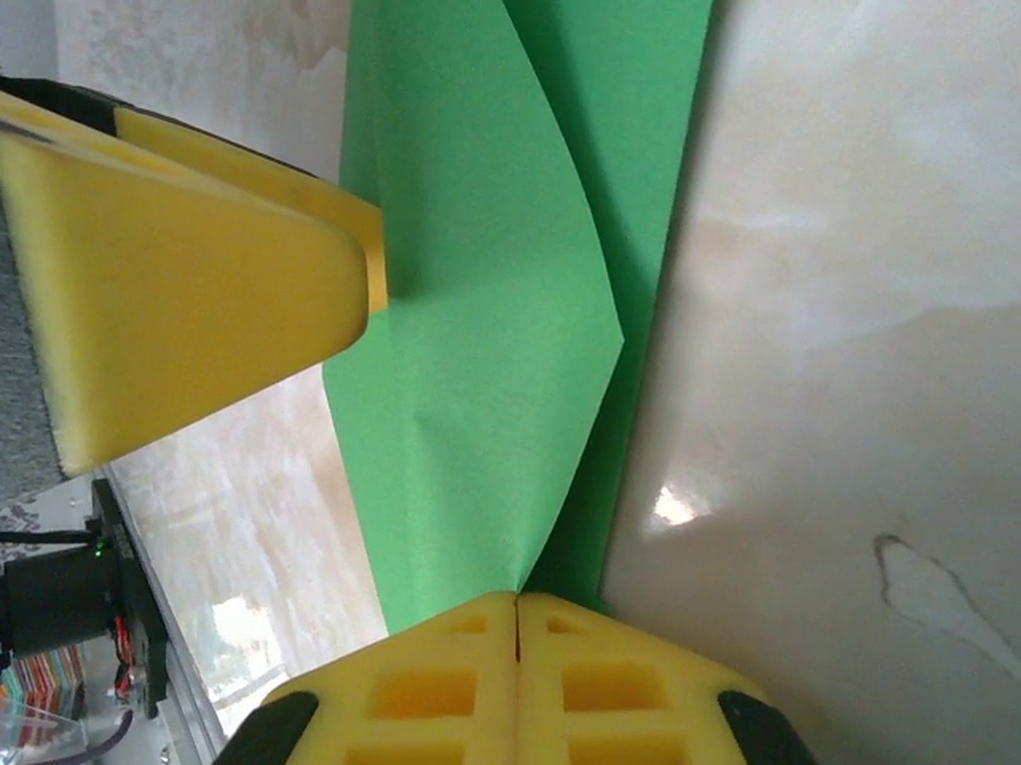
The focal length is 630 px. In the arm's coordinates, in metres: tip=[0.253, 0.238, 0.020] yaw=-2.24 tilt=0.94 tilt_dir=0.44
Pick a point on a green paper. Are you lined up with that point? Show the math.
Green paper: pixel (466, 397)
Going straight down, the gripper lands at: (561, 608)
Error right in the image ≈ -0.015 m
Error up in the image ≈ 0.033 m
Image right, in the arm's axes = (cos(yaw), sin(yaw)) = (cos(-2.24), sin(-2.24)) = (-0.620, -0.784)
Image up, in the arm's axes = (-sin(yaw), cos(yaw)) = (0.784, -0.620)
Move = error right × image right + error up × image up = -0.015 × (-0.620, -0.784) + 0.033 × (0.784, -0.620) = (0.035, -0.009) m
Goal = tip + move = (0.253, 0.238) + (0.035, -0.009) = (0.288, 0.229) m
Length of the move = √(0.035² + (-0.009)²) = 0.036 m
Lined up (within 0.02 m)? 0.036 ≥ 0.02, so no
